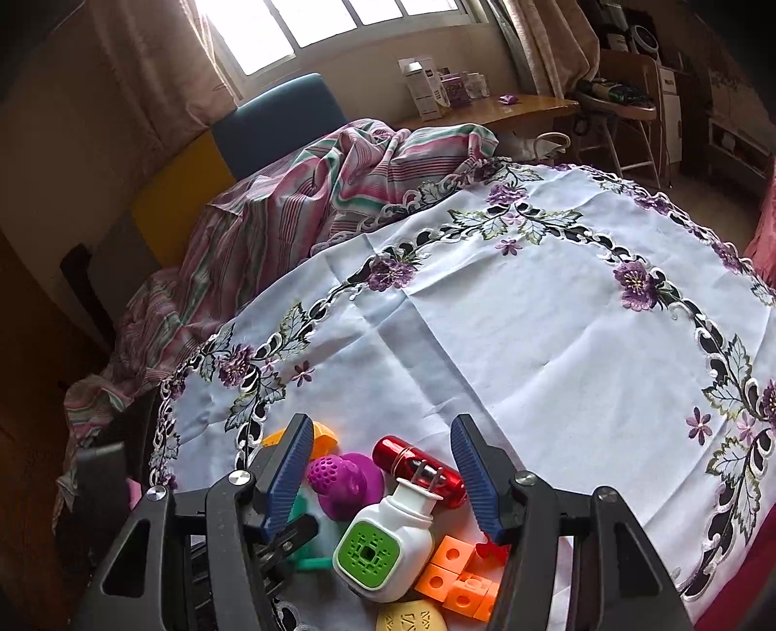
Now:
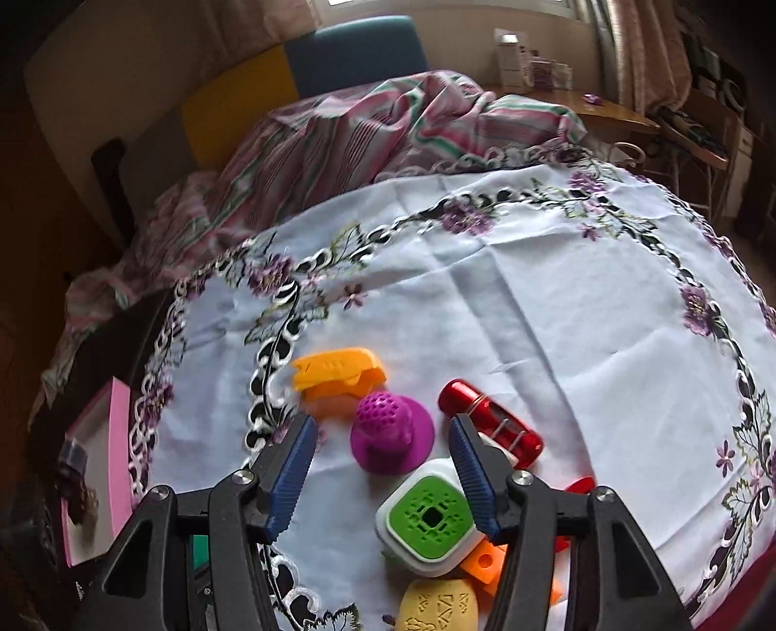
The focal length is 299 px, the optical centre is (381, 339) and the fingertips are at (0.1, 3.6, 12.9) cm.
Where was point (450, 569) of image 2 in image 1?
[402, 593]
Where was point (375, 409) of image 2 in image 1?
[319, 472]
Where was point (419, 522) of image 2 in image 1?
[359, 559]
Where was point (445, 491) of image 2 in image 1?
[373, 532]
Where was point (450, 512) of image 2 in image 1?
[380, 548]
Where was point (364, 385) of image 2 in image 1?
[321, 450]
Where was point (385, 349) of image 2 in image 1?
[334, 415]
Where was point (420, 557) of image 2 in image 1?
[365, 587]
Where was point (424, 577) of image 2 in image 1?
[380, 603]
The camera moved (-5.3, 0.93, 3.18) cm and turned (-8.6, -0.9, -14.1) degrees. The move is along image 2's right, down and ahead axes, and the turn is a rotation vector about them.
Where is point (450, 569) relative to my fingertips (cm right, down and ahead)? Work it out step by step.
Same point in image 1: (402, 593)
Lens distortion: too large to triangulate
Depth by eye: about 11.1 cm
Right of the camera: about 3.4 cm
Down from the camera: about 11.2 cm
From the fingertips = (right, down, depth) - fingertips = (3.4, 11.2, 11.1) - (0.1, 3.6, 12.9) = (3.3, 7.6, -1.8) cm
Would closing now pinch that exact spot? no
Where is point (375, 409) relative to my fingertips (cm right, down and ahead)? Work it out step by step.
Same point in image 1: (319, 472)
Lens distortion: too large to triangulate
Depth by eye: about 16.4 cm
Right of the camera = (x - centre x) * depth / focal length = (375 - 381) * 16.4 / 299 = -0.3 cm
Down from the camera = (y - centre y) * depth / focal length = (409 - 339) * 16.4 / 299 = 3.8 cm
From the fingertips = (right, down, depth) - fingertips = (-0.3, 3.8, 16.4) - (0.1, 3.6, 12.9) = (-0.4, 0.2, 3.5) cm
Would closing now pinch that exact spot? no
